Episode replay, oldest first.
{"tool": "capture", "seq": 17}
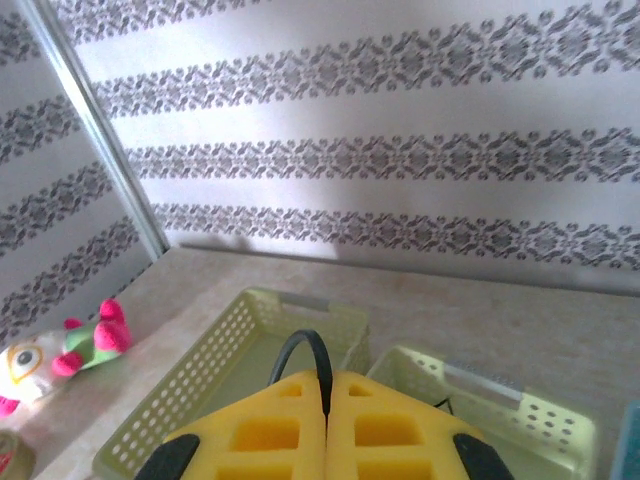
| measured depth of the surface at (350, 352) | 18.1 inches |
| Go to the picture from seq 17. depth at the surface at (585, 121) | 18.3 inches |
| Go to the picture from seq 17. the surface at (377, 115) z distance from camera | 22.3 inches |
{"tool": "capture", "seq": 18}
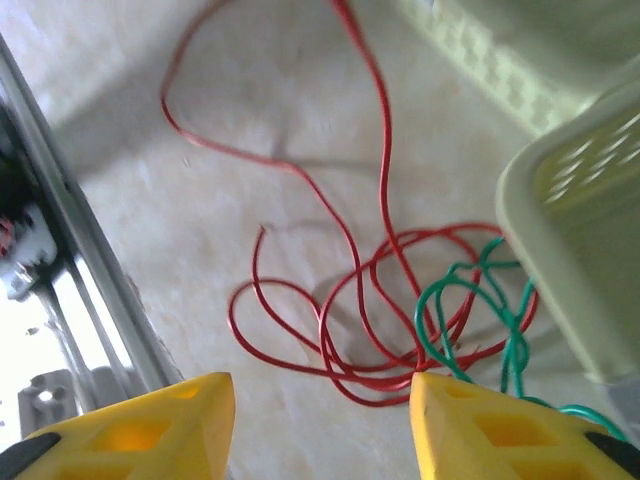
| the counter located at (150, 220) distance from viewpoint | 11.0 inches |
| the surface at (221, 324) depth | 9.6 inches |
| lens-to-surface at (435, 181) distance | 8.1 inches |
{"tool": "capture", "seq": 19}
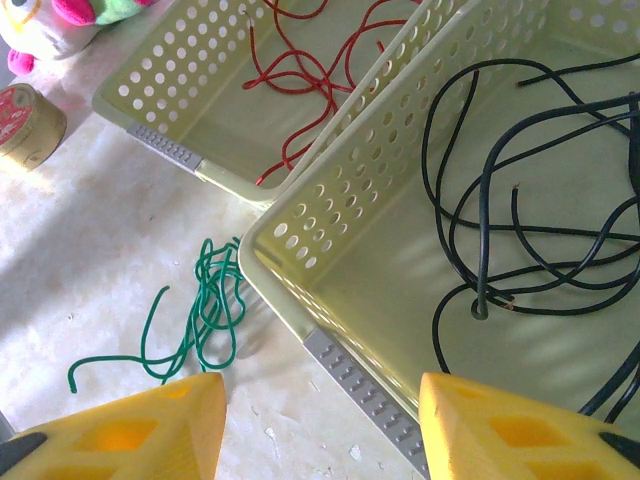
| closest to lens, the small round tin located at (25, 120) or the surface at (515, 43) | the surface at (515, 43) |
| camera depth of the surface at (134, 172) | 14.9 inches |
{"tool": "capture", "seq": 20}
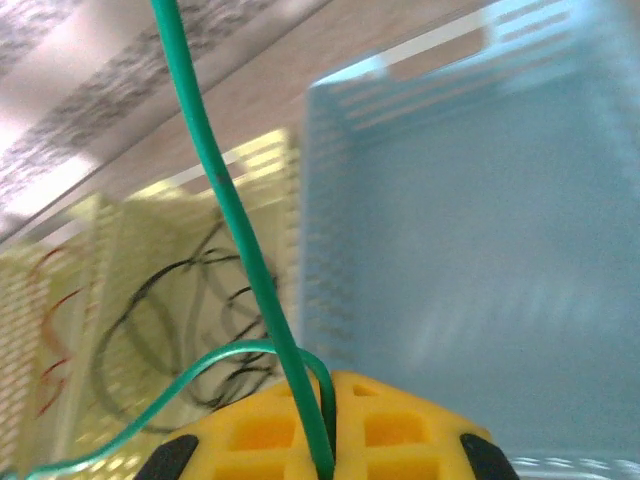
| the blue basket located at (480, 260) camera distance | 11.0 inches |
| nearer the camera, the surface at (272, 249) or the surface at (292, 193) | the surface at (292, 193) |
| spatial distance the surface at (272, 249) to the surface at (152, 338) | 5.9 inches |
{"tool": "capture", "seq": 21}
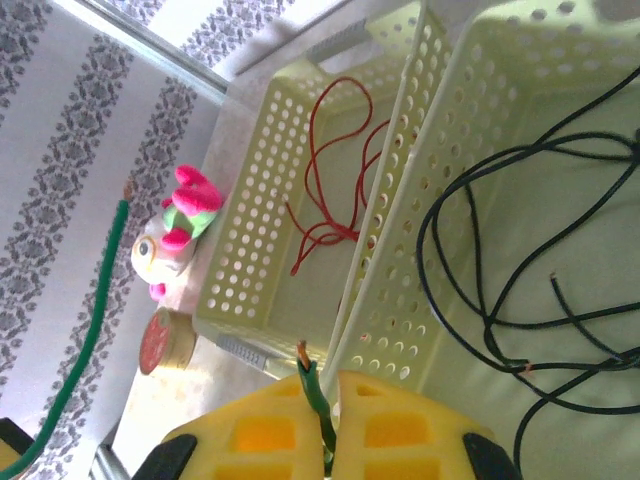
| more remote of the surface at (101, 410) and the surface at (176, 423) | the surface at (101, 410) |
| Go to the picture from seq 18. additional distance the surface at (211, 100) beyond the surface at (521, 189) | 6.4 inches |
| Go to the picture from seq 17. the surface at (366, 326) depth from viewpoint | 19.3 inches |
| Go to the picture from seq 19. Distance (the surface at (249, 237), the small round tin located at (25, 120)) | 14.2 inches |
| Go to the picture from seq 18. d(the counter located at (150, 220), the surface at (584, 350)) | 10.4 inches |
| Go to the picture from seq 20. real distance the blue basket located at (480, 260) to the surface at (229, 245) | 9.8 inches |
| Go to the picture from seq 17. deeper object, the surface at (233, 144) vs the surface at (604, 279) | the surface at (233, 144) |
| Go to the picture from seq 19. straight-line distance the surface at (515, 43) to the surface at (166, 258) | 12.2 inches |
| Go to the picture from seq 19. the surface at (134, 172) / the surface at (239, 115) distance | 4.6 inches |
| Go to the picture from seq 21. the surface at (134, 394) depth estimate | 25.6 inches |
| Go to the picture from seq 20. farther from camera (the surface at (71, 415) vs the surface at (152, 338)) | the surface at (152, 338) |
